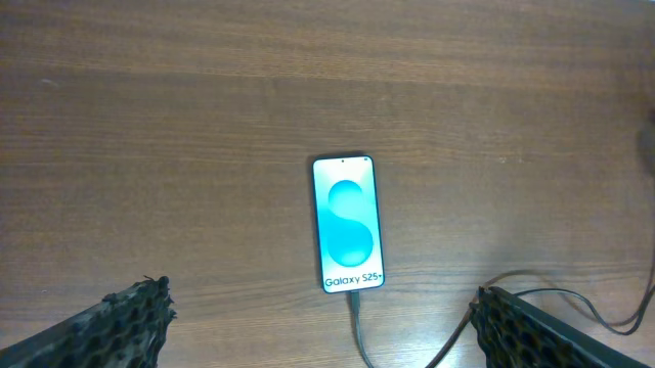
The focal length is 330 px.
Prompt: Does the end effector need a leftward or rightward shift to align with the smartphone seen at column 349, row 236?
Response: right

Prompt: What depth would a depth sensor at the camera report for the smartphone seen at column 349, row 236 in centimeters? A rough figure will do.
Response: 39 centimeters

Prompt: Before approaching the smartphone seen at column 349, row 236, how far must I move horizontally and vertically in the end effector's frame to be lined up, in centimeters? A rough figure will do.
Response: right: 3 centimeters, then down: 16 centimeters

